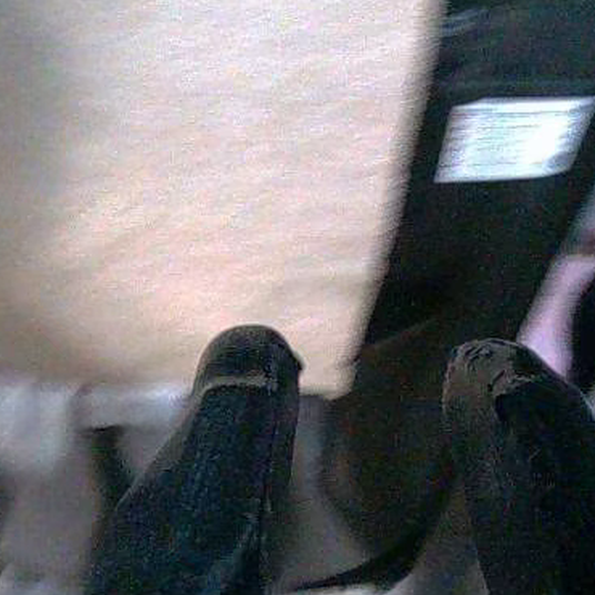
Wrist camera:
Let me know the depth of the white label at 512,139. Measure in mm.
310 mm
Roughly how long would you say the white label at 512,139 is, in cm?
7.0 cm
